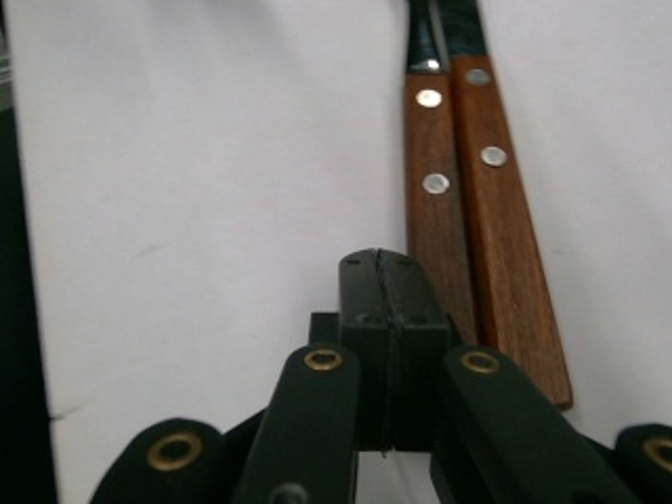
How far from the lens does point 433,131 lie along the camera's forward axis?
12.4 cm

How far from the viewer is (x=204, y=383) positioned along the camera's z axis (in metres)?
0.107

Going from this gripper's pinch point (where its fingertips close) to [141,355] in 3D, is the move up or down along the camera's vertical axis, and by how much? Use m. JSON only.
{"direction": "down", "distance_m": 0.019}

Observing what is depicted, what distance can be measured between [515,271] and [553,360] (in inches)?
0.78

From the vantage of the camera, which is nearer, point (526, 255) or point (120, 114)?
point (526, 255)

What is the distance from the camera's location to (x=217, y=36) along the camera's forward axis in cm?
15.3

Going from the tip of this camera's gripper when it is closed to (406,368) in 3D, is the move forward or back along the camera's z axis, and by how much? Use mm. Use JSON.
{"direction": "back", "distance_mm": 39}

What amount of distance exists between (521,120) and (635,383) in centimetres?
7.5

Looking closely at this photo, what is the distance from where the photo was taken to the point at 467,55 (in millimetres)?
135

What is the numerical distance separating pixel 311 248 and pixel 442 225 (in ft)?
0.113

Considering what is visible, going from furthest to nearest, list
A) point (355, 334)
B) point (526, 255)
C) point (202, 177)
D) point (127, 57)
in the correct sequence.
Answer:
point (127, 57) → point (202, 177) → point (526, 255) → point (355, 334)

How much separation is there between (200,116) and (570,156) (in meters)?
0.109

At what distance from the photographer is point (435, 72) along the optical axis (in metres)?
0.133

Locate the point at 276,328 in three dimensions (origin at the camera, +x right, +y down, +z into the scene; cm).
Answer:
(-1.5, 1.9, 11.2)

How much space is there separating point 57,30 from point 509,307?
173mm

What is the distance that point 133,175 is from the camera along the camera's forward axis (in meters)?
0.132

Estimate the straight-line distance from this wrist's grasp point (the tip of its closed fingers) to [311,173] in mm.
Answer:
36

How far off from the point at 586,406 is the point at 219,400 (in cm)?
8.3

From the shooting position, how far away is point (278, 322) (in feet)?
0.368

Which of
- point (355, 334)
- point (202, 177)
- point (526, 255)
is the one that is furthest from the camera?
point (202, 177)

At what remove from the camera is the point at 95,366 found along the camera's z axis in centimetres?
11.0

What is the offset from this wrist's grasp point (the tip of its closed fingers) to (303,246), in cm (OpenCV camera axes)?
(-1.6, -0.8, 0.8)

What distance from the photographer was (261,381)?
107mm

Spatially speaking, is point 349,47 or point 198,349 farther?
point 349,47

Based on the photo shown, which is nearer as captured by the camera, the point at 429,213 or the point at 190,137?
the point at 429,213

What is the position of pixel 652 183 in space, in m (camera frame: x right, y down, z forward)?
(0.085, -0.018, 0.123)

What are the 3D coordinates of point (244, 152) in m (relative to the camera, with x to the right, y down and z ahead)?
(-0.027, -0.029, 0.133)
